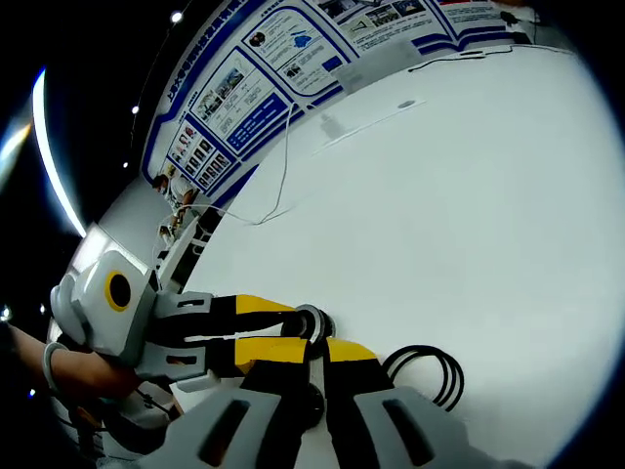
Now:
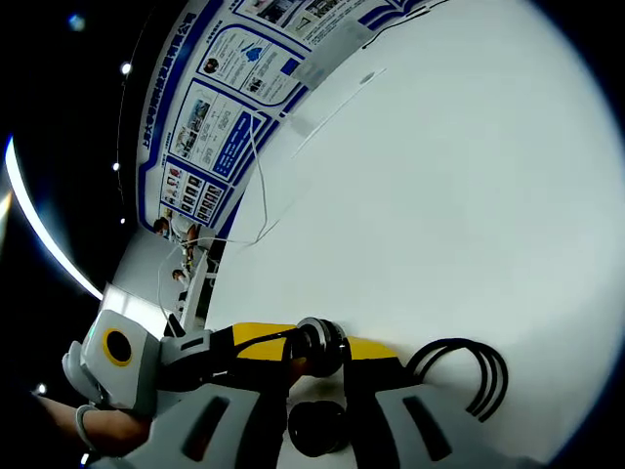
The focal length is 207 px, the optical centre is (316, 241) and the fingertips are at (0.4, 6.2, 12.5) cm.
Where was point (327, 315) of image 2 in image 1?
[320, 304]
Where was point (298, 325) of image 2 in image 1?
[296, 309]
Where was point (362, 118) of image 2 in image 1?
[393, 143]
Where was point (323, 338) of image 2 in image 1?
[318, 325]
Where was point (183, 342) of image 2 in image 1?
[181, 299]
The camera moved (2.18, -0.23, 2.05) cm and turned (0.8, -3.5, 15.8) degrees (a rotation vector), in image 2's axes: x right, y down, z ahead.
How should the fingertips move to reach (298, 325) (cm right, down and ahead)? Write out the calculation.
Same point in image 1: (296, 309)
Lens distortion: small
Without the rotation = (296, 309) rotated by (-0.8, 3.5, -15.8) degrees = (328, 313)
Shift in x = 328 − 298 = 30 px
Pixels from centre = 328 − 316 = 12 px
Depth = (focal length × move right − pixels from centre × move ahead) ÷ shift = (207 × 2.18 − 12 × 2.05) ÷ 30 = (451.26 − 24.6) ÷ 30 = 426.66 ÷ 30 = 14.2 cm
Right of the camera ≈ -1.3 cm
Down from the camera ≈ 6.2 cm
Offset = (right, down, depth) − fingertips = (-1.3, 6.2, 14.2) − (0.4, 6.2, 12.5) = (-1.7, 0.0, 1.7) cm
Between the fingers? no
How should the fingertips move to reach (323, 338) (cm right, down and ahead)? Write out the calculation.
Same point in image 1: (318, 325)
Lens distortion: small
Without the rotation = (318, 325) rotated by (-0.8, 3.5, -15.8) degrees = (354, 323)
Shift in x = 354 − 323 = 31 px
Pixels from centre = 354 − 316 = 38 px
Depth = (focal length × move right − pixels from centre × move ahead) ÷ shift = (207 × 2.18 − 38 × 2.05) ÷ 31 = (451.26 − 77.9) ÷ 31 = 373.36 ÷ 31 = 12.0 cm
Right of the camera ≈ 0.4 cm
Down from the camera ≈ 6.1 cm
Offset = (right, down, depth) − fingertips = (0.4, 6.1, 12.0) − (0.4, 6.2, 12.5) = (0.0, -0.1, -0.5) cm
Between the fingers? yes
